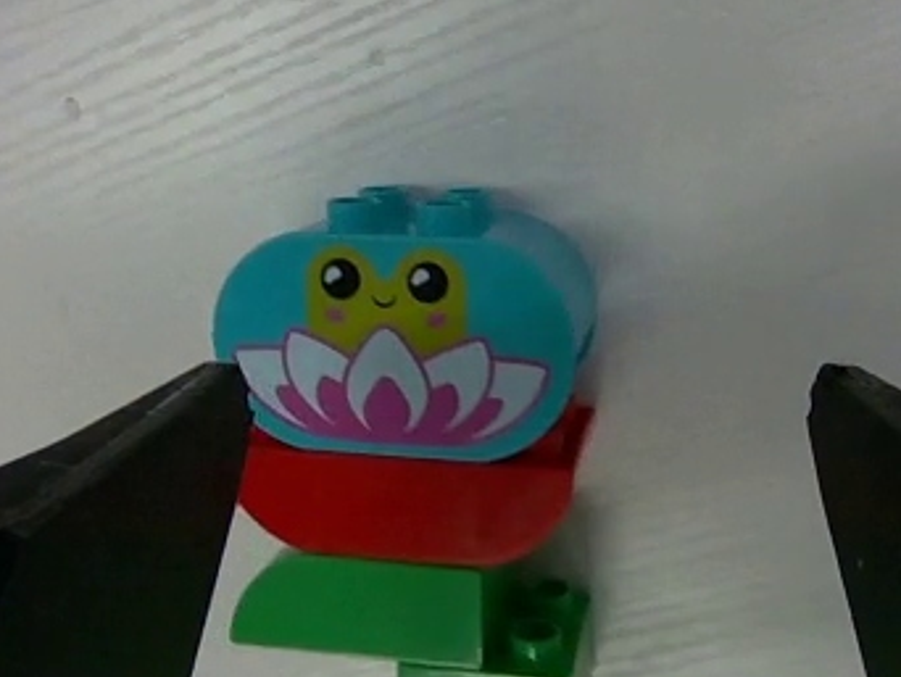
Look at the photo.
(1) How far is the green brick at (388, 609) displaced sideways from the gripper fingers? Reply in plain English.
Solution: Around 23 millimetres to the left.
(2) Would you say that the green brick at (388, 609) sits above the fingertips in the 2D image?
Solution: No.
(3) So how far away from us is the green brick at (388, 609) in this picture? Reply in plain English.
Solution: It's roughly 182 millimetres from the lens.
